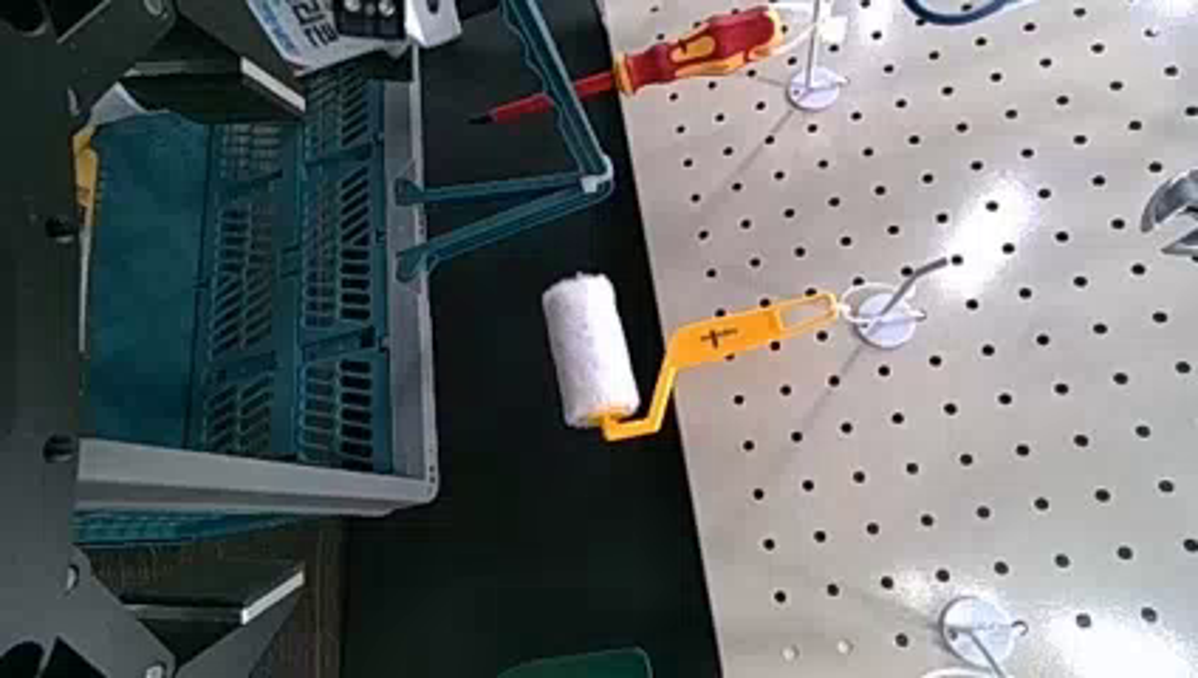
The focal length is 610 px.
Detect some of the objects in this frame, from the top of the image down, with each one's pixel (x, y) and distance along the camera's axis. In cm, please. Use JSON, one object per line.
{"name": "red yellow screwdriver", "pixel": [724, 43], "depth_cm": 35.6}
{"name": "metal pegboard hook", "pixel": [815, 86], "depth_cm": 42.2}
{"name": "metal pegboard hook", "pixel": [888, 317], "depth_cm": 36.6}
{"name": "yellow paint roller", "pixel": [591, 357], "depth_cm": 33.2}
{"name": "white pegboard", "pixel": [1032, 450], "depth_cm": 33.2}
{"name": "metal pegboard hook", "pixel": [976, 628], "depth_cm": 31.5}

